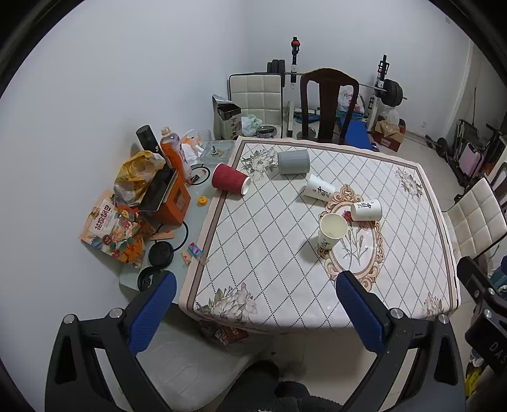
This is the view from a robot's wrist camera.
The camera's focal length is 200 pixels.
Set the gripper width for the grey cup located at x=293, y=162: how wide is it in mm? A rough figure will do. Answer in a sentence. The real-world width of the grey cup located at x=293, y=162 is close to 108 millimeters.
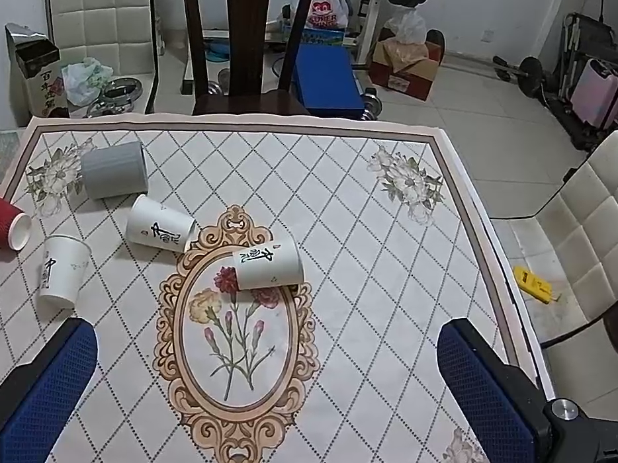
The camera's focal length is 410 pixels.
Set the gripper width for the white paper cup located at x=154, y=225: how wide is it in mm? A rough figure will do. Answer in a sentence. The real-world width of the white paper cup located at x=154, y=225 is close to 61 millimeters.
